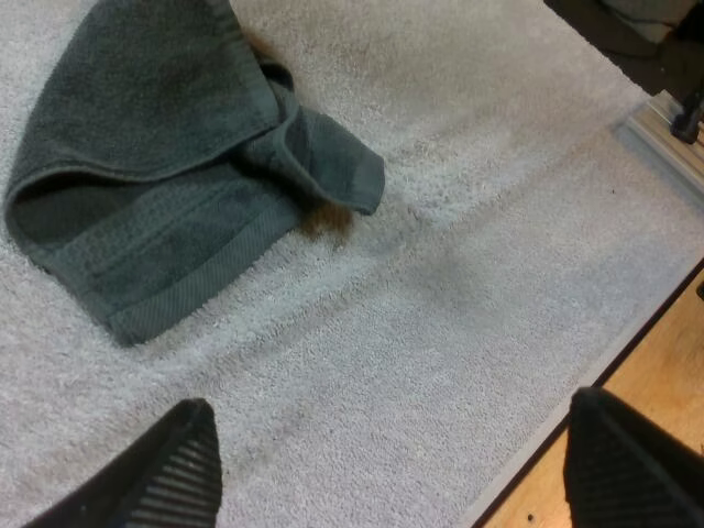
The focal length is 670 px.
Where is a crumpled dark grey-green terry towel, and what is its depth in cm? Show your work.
Pixel: (144, 164)
Opposite edges: (59, 59), (256, 259)
Size in pixels = sqrt((256 - 59)^2 + (259 - 59)^2) = 281 px
Actual size: about 15.8 cm
Depth = focal length * actual size / size in pixels = 670 * 15.8 / 281 = 37.7 cm
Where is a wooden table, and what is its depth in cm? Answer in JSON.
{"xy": [661, 386], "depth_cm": 44.3}
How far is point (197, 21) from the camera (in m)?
0.399
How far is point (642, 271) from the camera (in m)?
0.499
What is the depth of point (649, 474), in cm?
7.8
